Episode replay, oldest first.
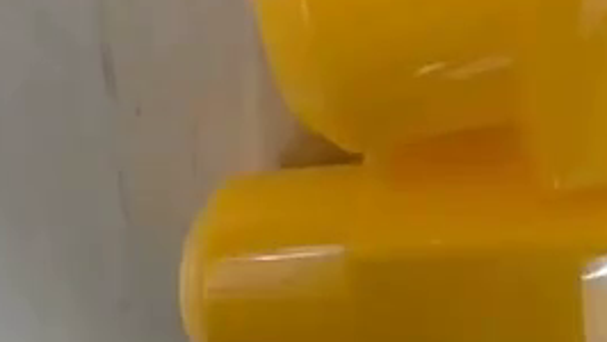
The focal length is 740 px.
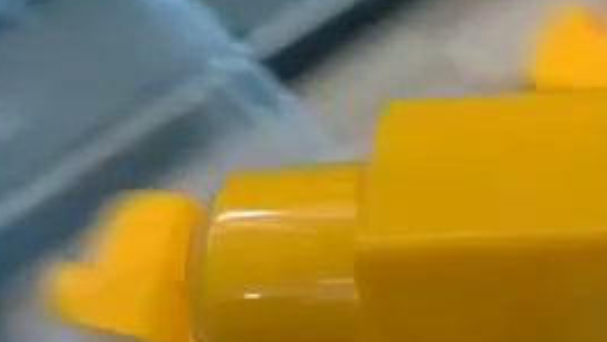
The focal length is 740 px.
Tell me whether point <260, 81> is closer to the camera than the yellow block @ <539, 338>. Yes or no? no
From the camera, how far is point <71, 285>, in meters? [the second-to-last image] 0.103 m from the camera.
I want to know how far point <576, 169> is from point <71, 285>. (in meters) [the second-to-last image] I get 0.070 m.
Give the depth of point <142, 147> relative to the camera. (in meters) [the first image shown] About 0.093 m from the camera.
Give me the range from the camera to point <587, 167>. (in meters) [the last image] Around 0.073 m.
